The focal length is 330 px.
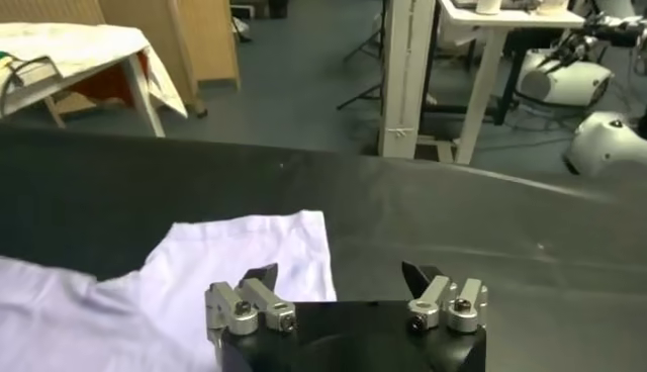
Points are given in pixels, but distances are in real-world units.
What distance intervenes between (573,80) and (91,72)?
8.777ft

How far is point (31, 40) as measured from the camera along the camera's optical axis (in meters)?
0.899

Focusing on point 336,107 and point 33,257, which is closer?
point 33,257

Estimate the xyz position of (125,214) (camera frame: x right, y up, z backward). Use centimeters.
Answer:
(-21.6, -2.5, -35.7)

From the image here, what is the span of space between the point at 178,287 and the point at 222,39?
2485mm

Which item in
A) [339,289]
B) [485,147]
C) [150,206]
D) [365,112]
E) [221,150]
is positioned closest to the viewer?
[339,289]

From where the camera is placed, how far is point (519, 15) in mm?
985

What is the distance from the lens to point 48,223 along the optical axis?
35.0cm

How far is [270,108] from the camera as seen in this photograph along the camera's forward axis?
2402mm

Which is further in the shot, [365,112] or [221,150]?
[365,112]

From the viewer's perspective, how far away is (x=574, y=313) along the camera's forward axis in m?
0.255

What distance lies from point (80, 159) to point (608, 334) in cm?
59.4

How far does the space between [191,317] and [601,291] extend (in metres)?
0.330

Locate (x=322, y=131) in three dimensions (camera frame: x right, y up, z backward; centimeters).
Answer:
(-1.9, 38.5, -214.0)

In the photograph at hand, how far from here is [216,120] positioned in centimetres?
226.0

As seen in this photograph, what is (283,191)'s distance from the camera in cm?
37.9

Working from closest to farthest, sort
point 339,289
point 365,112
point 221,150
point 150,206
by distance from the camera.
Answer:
point 339,289 < point 150,206 < point 221,150 < point 365,112

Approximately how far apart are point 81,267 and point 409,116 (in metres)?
1.027

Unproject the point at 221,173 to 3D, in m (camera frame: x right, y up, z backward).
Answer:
(-0.128, 0.023, -0.408)

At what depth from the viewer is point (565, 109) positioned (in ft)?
7.229

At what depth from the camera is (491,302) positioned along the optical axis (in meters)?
0.265

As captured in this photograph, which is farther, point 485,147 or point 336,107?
point 336,107

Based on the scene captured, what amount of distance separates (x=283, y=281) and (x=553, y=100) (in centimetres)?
265.3
